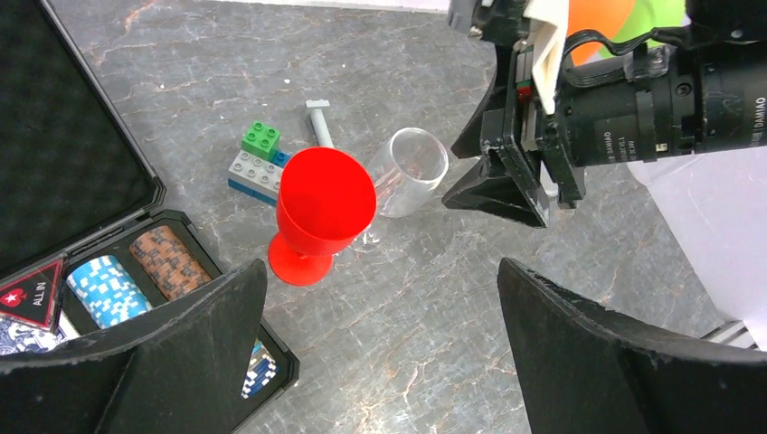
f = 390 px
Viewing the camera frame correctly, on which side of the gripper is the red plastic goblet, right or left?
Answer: Left.
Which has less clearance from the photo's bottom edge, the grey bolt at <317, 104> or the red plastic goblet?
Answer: The red plastic goblet.
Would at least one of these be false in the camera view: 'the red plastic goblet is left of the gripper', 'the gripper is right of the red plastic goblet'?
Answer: No.
